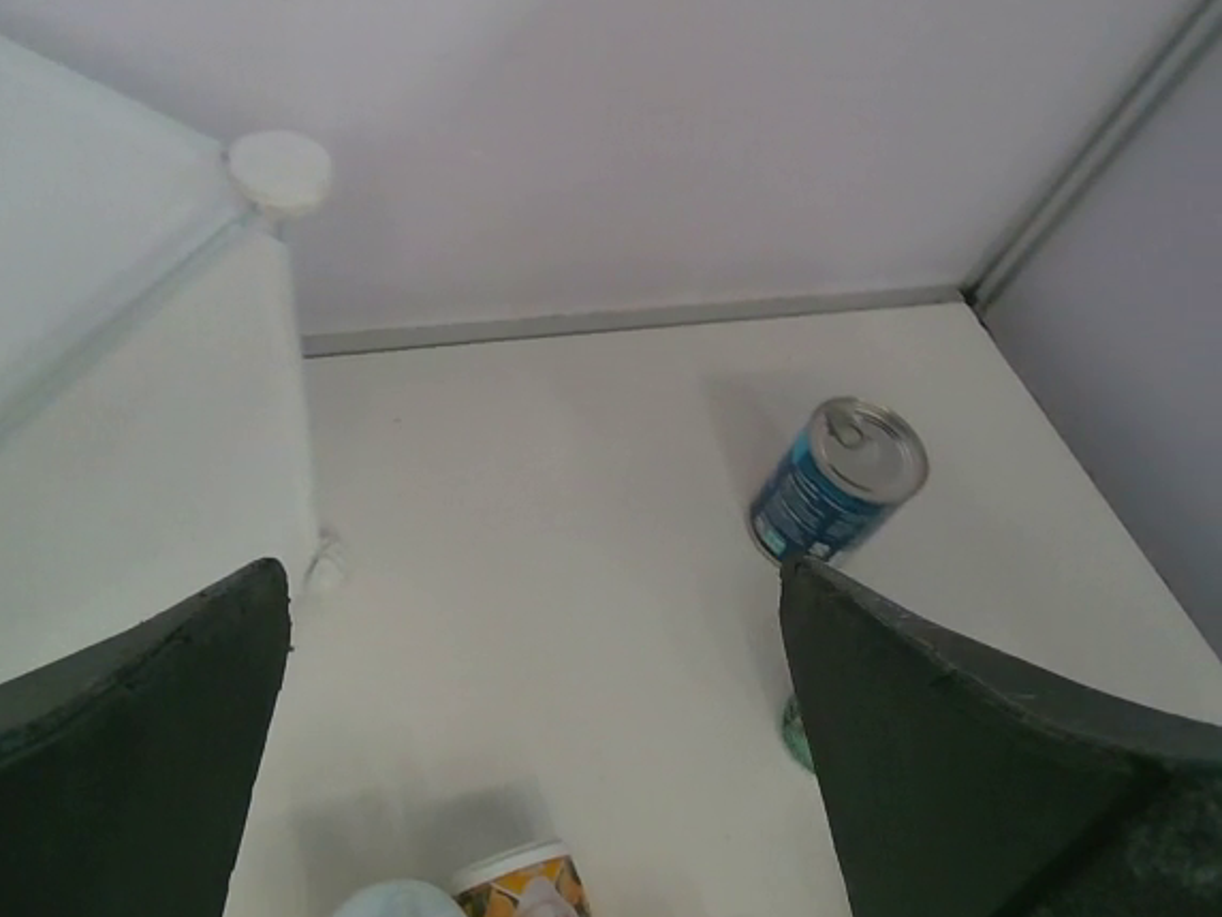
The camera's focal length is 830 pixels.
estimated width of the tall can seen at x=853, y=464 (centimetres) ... 7.7
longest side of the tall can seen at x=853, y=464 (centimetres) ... 13.3
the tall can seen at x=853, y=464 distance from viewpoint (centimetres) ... 54.8
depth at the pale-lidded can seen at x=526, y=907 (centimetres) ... 40.6
